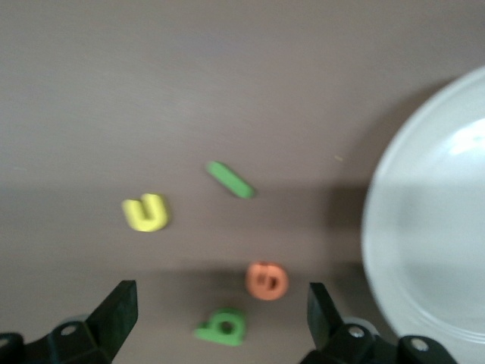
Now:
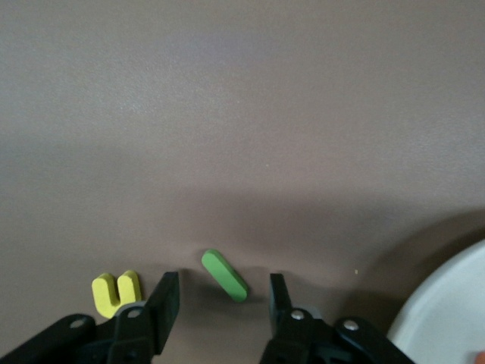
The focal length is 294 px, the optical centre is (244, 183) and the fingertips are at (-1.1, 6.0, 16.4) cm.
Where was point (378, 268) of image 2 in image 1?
[356, 153]
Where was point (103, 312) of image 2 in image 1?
[139, 227]
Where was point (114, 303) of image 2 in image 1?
[147, 218]
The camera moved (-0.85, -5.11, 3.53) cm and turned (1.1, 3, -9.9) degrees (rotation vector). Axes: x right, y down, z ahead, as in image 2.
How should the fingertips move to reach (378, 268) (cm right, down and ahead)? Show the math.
In image 1: (356, 153)
Lens distortion: small
Corrected for the turn = (356, 153) rotated by (-1.1, -3, 9.9) degrees = (342, 177)
Disparity in y = 177 − 268 = -91 px
Pixels from centre = 177 − 183 = -6 px
Depth = (focal length × move down − pixels from centre × move ahead) / disparity = (294 × (-5.11) − (-6) × 3.53) / (-91) = (-1502.34 − (-21.18)) / (-91) = -1481.16 / (-91) = 16.3 cm
Right of the camera = (x − centre x) × depth / focal length = (378 − 244) × 16.3 / 294 = 7.4 cm
Down from the camera = (y − centre y) × depth / focal length = (268 − 183) × 16.3 / 294 = 4.7 cm
From the fingertips = (right, down, depth) − fingertips = (7.4, 4.7, 16.3) − (-1.1, 6.0, 16.4) = (8.5, -1.3, -0.1) cm
Between the fingers? no
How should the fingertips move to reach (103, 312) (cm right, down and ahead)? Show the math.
In image 1: (139, 227)
Lens distortion: small
Corrected for the turn = (139, 227) rotated by (-1.1, -3, 9.9) degrees = (114, 213)
Disparity in y = 213 − 312 = -99 px
Pixels from centre = 213 − 183 = 30 px
Depth = (focal length × move down − pixels from centre × move ahead) / disparity = (294 × (-5.11) − 30 × 3.53) / (-99) = (-1502.34 − 105.9) / (-99) = -1608.24 / (-99) = 16.2 cm
Right of the camera = (x − centre x) × depth / focal length = (103 − 244) × 16.2 / 294 = -7.8 cm
Down from the camera = (y − centre y) × depth / focal length = (312 − 183) × 16.2 / 294 = 7.1 cm
From the fingertips = (right, down, depth) − fingertips = (-7.8, 7.1, 16.2) − (-1.1, 6.0, 16.4) = (-6.7, 1.1, -0.2) cm
Between the fingers? no
